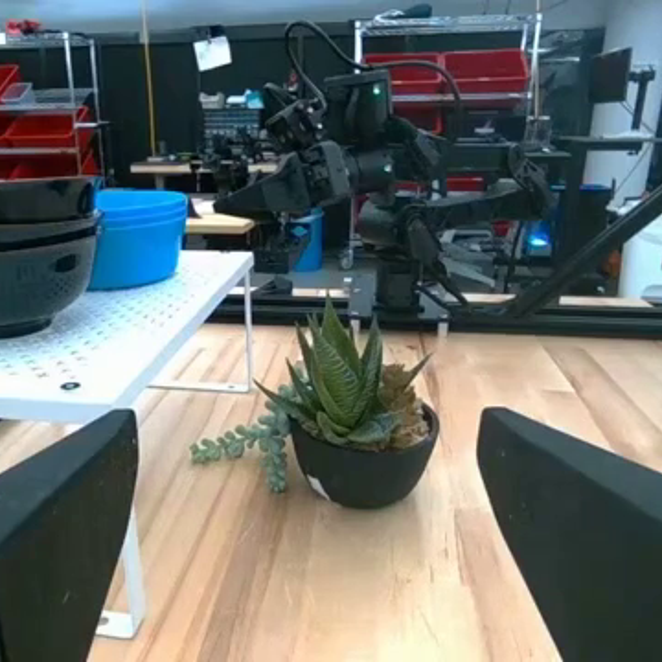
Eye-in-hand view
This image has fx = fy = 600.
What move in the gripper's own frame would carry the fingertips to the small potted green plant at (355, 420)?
4.9 centimeters right / 12.1 centimeters down / 23.7 centimeters forward
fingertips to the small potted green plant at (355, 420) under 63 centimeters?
Yes
